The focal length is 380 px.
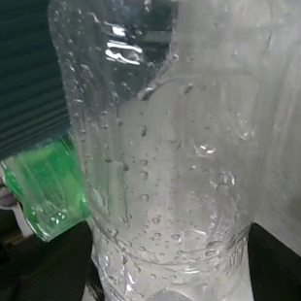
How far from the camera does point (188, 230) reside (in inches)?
5.04

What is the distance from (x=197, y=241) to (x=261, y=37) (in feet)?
0.231

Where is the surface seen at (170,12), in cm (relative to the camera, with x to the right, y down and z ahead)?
(0.5, -3.3, 9.5)

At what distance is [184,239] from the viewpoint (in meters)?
0.130

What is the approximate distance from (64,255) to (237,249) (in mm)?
70

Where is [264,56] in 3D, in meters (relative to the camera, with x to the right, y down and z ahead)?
(0.032, -0.026, 0.106)

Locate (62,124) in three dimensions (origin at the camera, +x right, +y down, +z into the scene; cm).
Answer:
(-3.9, -1.1, 17.5)

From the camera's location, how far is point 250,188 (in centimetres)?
13.5

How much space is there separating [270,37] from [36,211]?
0.807ft

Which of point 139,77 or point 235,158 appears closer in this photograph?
point 139,77

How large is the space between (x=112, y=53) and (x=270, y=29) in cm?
4.3

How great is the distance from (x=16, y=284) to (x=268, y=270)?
0.227 feet

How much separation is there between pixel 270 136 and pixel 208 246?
0.045 meters

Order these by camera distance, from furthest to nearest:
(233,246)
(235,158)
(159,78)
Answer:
1. (233,246)
2. (235,158)
3. (159,78)

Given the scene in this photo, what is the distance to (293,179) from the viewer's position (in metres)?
0.129

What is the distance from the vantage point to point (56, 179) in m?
0.305

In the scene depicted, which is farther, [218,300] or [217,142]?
[218,300]

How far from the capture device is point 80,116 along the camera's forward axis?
0.115 meters

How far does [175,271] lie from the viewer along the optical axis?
0.139 meters

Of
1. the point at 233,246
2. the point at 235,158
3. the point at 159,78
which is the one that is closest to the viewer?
the point at 159,78

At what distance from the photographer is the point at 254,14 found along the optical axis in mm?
100

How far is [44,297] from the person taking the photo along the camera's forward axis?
9.9 cm

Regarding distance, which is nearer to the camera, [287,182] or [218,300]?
[287,182]
